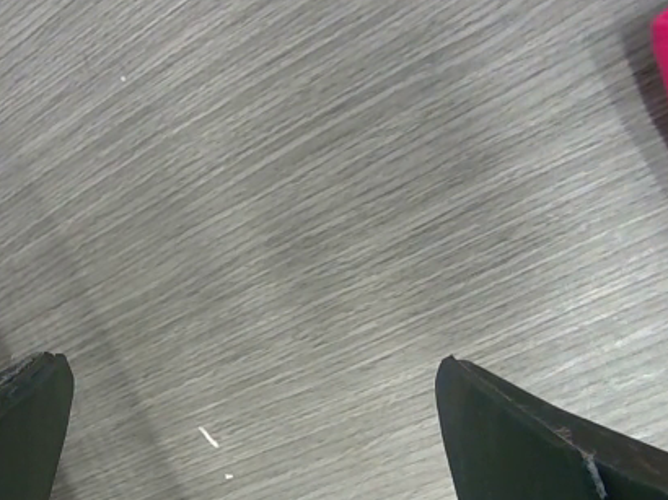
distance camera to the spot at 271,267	24 cm
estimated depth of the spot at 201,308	25 cm
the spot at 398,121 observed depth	23 cm
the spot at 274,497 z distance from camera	25 cm
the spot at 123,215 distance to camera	25 cm
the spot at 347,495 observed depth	24 cm
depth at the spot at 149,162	25 cm
